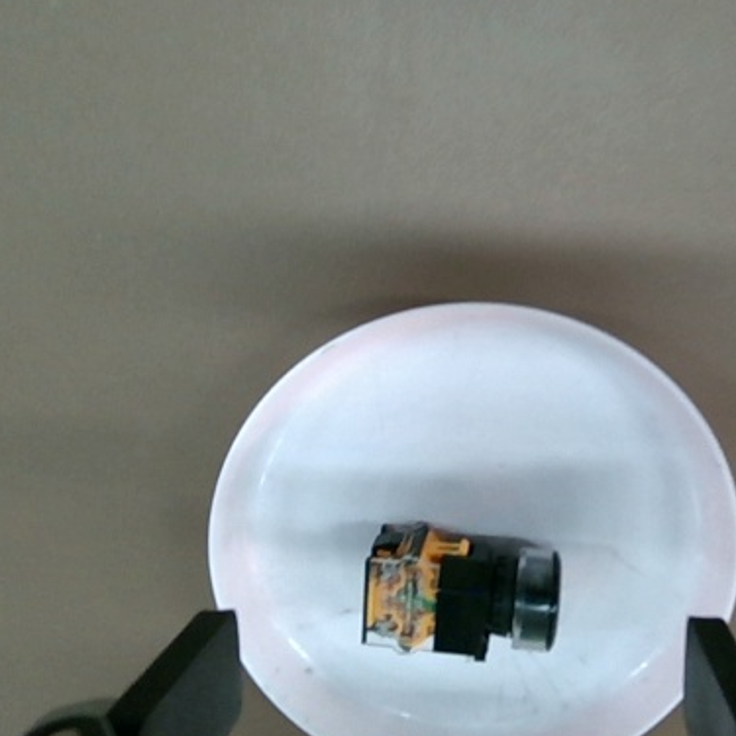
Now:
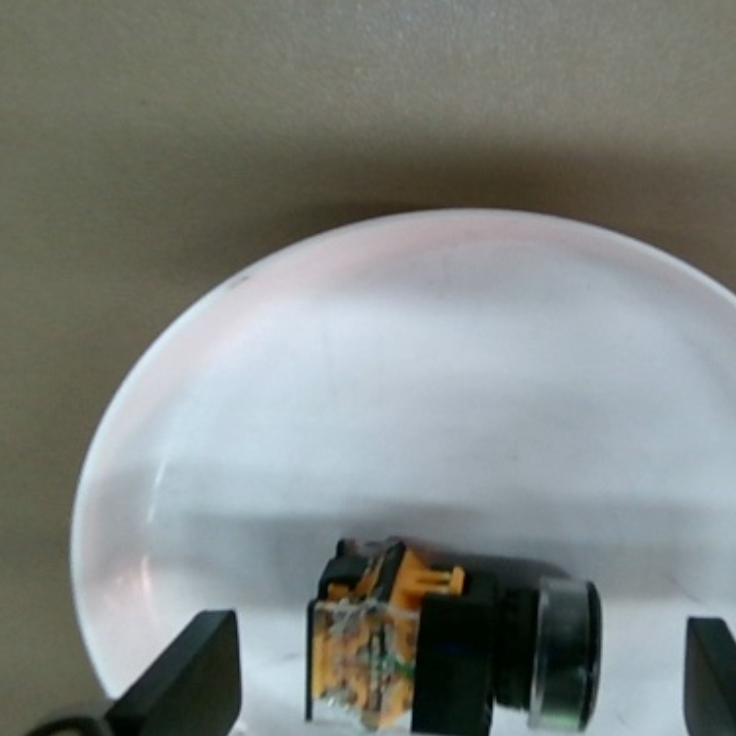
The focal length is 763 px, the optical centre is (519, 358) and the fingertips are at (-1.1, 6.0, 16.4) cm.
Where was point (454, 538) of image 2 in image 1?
[462, 522]
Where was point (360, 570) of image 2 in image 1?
[398, 540]
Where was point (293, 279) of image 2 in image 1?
[359, 347]
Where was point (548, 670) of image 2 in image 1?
[525, 608]
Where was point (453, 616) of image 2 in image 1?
[462, 570]
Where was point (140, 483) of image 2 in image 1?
[251, 483]
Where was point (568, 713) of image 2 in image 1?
[538, 637]
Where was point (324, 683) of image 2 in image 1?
[375, 616]
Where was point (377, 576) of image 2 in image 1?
[410, 544]
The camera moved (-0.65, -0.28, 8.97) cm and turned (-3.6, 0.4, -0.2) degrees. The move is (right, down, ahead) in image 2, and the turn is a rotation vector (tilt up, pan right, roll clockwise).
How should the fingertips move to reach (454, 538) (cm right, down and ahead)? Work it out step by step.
Match in image 1: (462, 522)
Lens distortion: small
Corrected for the turn = (462, 522) rotated by (3.6, -0.4, 0.2) degrees = (457, 472)
Parallax in y = 472 − 538 = -66 px
Pixels from centre = 472 − 358 = 114 px
Depth = (focal length × move down − pixels from centre × move ahead) / parallax = (763 × (-0.28) − 114 × 8.97) / (-66) = (-213.64 − 1022.58) / (-66) = -1236.22 / (-66) = 18.7 cm
Right of the camera = (x − centre x) × depth / focal length = (454 − 519) × 18.7 / 763 = -1.6 cm
Down from the camera = (y − centre y) × depth / focal length = (538 − 358) × 18.7 / 763 = 4.4 cm
Offset = (right, down, depth) − fingertips = (-1.6, 4.4, 18.7) − (-1.1, 6.0, 16.4) = (-0.5, -1.6, 2.3) cm
Would the fingertips close on that exact spot? no
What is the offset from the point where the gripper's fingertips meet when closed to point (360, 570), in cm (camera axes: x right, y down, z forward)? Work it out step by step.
Match in image 1: (398, 540)
Lens distortion: small
Corrected for the turn = (398, 540) rotated by (3.6, -0.4, 0.2) degrees = (394, 490)
Parallax in y = 490 − 570 = -80 px
Pixels from centre = 490 − 358 = 132 px
Depth = (focal length × move down − pixels from centre × move ahead) / parallax = (763 × (-0.28) − 132 × 8.97) / (-80) = (-213.64 − 1184.04) / (-80) = -1397.68 / (-80) = 17.5 cm
Right of the camera = (x − centre x) × depth / focal length = (360 − 519) × 17.5 / 763 = -3.6 cm
Down from the camera = (y − centre y) × depth / focal length = (570 − 358) × 17.5 / 763 = 4.9 cm
Offset = (right, down, depth) − fingertips = (-3.6, 4.9, 17.5) − (-1.1, 6.0, 16.4) = (-2.5, -1.1, 1.1) cm
Would the fingertips close on that exact spot? maybe
